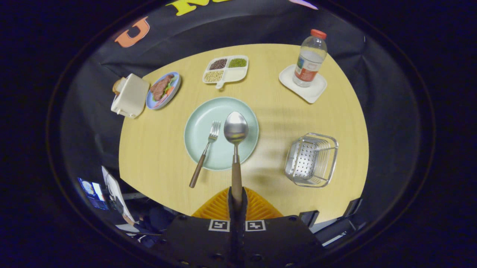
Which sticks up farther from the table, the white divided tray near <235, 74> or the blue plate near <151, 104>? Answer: The blue plate is taller.
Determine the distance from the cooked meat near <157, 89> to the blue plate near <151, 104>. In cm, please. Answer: I'd say 7.8 centimeters.
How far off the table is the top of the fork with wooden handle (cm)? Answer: Its top is 5.4 centimeters up.
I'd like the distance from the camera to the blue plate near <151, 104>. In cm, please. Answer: Estimated at 39.0 centimeters.
